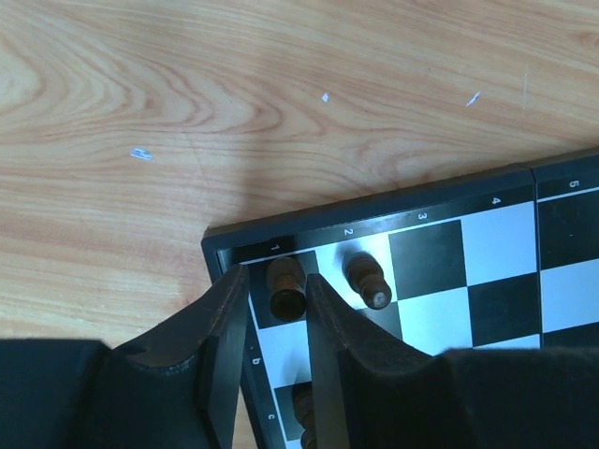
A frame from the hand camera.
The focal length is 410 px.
Give the depth of the spot at pixel (192, 339) relative to the camera.
[A] 0.017 m [B] 0.080 m [C] 0.047 m [D] 0.028 m
B
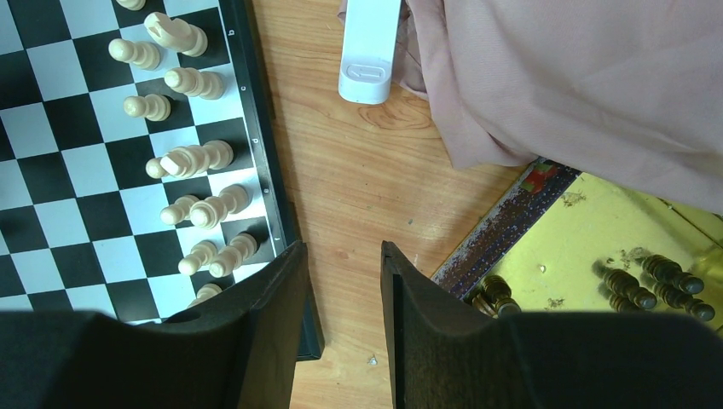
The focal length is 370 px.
Give the depth of the spot at pixel (428, 256) relative to the camera.
[A] 0.251 m [B] 1.197 m [C] 0.548 m
A
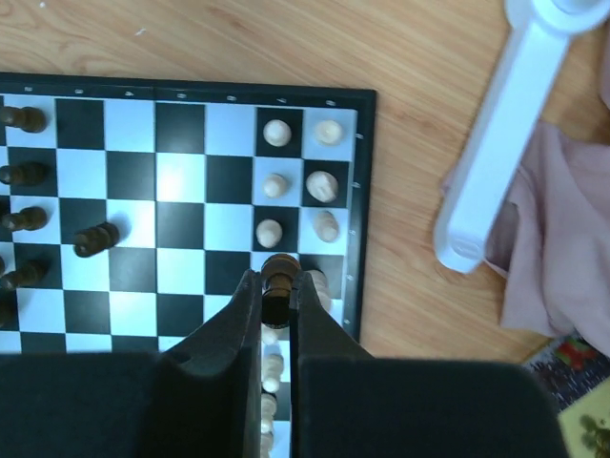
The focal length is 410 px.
Give the depth of the spot at pixel (445, 206) relative to the camera.
[A] 0.283 m [B] 0.526 m
A
